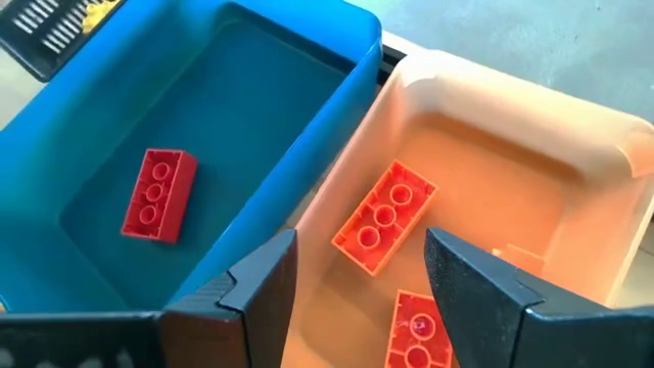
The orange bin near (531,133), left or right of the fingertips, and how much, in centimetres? 10.8 to the right
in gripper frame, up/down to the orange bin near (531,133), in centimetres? 1.6 up
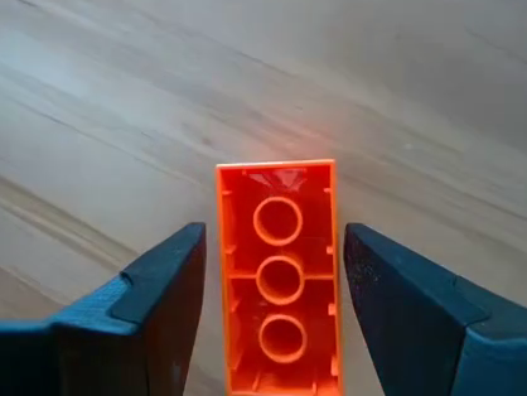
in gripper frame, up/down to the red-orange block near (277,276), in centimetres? 1.2 down
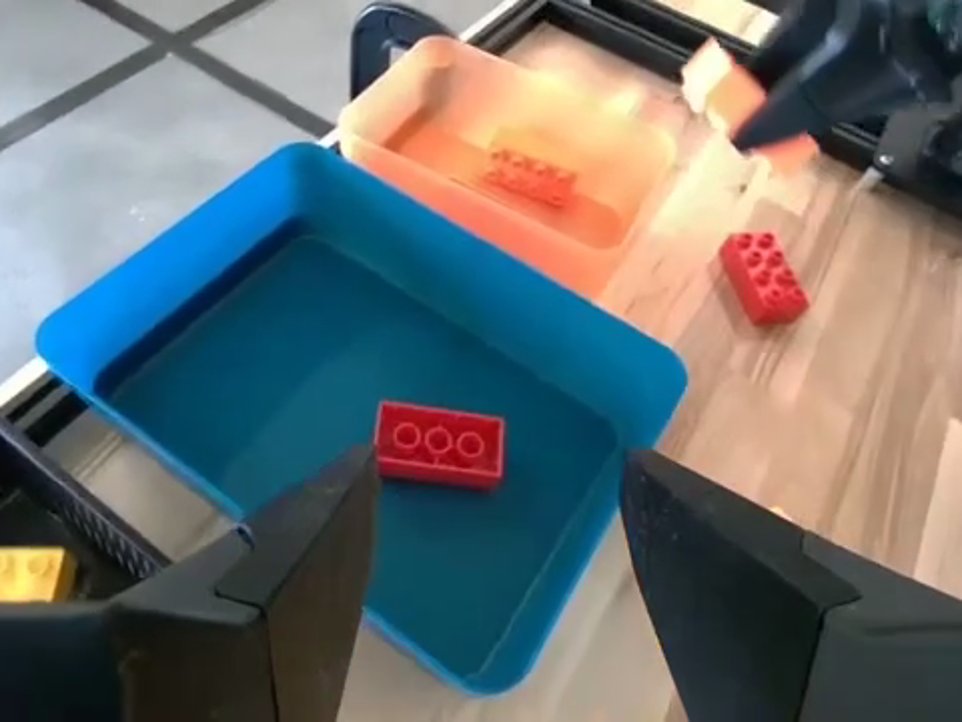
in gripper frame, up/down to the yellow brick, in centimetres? 12.0 down
